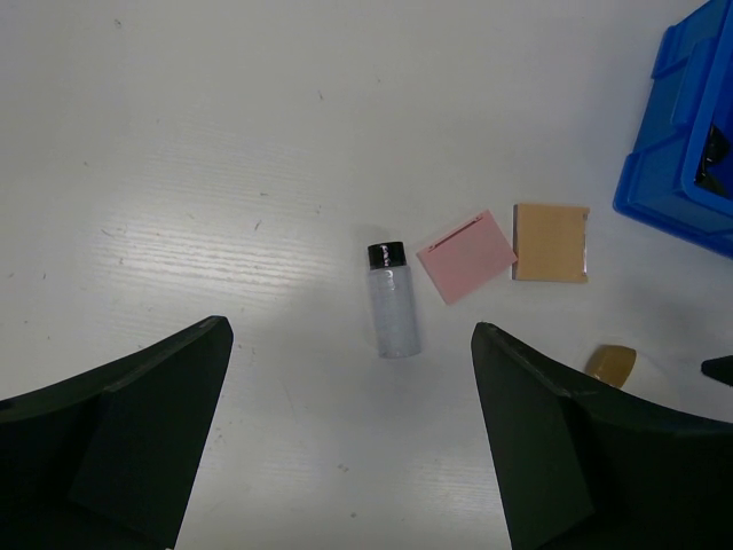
Next: the surface at (565, 110) or the surface at (64, 352), which is closer to the camera? Return JSON.
Answer: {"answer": "surface at (64, 352)"}
Next: the surface at (394, 296) or the surface at (565, 143), which is closer to the camera? Return JSON.
Answer: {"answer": "surface at (394, 296)"}
Work out how far the vial at (393, 304) is from the camera's viewpoint. Report lengths in centimeters. Roughly is fine. Return JSON.
Answer: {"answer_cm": 35}
Distance, the surface at (64, 352) to the vial at (393, 304) in centimeters? Roughly is fine. Return JSON.
Answer: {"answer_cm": 25}
What depth does the camera see the surface at (464, 346) at in centimeters? Roughly is fine. Return JSON.
Answer: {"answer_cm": 39}
Depth of the surface at (272, 437) from the viewer in centimeters? Roughly is fine. Return JSON.
Answer: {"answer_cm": 36}
